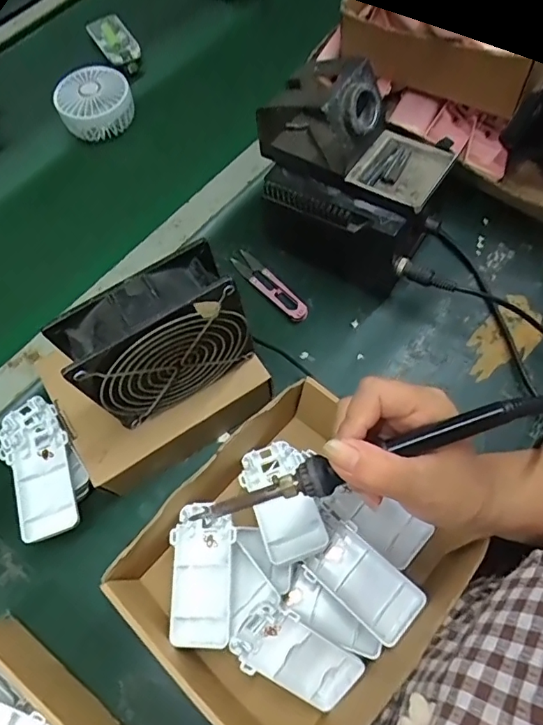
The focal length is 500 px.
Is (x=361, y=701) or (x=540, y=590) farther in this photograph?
(x=361, y=701)

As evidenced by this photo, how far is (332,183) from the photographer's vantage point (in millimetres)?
450

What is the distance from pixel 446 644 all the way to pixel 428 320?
28.2 cm

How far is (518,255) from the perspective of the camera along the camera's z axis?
50.5 cm

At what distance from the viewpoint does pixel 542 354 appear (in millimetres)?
460

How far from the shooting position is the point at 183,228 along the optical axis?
55.3 cm

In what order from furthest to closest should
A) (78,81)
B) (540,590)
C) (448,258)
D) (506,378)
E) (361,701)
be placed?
1. (78,81)
2. (448,258)
3. (506,378)
4. (361,701)
5. (540,590)

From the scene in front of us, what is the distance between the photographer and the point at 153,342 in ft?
1.055

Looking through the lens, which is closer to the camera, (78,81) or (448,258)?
(448,258)

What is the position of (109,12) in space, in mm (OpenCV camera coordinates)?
(-229, -497, 713)

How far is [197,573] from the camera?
37.0cm

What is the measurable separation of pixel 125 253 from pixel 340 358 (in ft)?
0.846

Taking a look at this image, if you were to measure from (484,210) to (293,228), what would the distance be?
0.211 metres

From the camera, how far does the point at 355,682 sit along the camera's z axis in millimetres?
352

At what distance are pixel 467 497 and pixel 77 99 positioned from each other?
60.6 cm

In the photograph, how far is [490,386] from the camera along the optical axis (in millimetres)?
455

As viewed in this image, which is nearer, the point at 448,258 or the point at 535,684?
the point at 535,684

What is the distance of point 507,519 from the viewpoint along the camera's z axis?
30.9cm

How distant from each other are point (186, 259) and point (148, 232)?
0.236 meters

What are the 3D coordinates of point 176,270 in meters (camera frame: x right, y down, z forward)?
(-0.063, -0.061, 0.333)

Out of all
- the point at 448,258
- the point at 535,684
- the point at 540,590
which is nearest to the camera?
the point at 535,684

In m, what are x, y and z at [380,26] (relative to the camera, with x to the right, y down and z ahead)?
(0.124, -0.383, 0.572)

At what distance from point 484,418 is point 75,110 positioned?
22.76 inches
